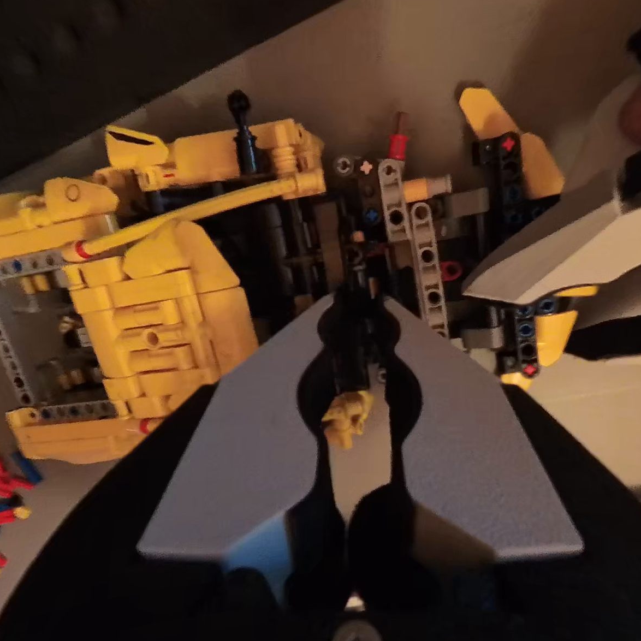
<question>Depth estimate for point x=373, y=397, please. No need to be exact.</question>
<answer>Around 8 inches</answer>
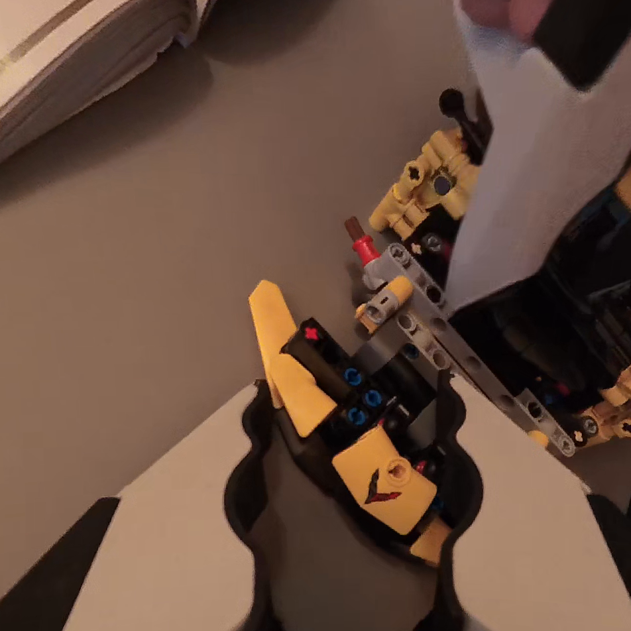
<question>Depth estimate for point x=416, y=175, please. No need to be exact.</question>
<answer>Around 7 inches</answer>
